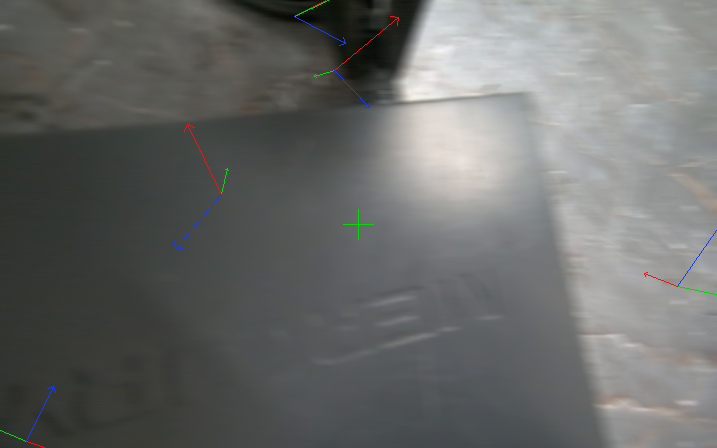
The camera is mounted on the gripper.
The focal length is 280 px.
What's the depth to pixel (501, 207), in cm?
approximately 7.6 cm
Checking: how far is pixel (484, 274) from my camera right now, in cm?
approximately 7.4 cm
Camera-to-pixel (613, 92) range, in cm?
approximately 11.8 cm
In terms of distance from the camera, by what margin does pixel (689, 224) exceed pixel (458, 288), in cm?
approximately 4.4 cm
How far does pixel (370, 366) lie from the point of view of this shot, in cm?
approximately 6.7 cm
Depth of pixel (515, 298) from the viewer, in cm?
approximately 7.5 cm
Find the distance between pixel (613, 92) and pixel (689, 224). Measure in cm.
approximately 6.5 cm
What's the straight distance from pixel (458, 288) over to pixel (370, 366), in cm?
approximately 2.9 cm
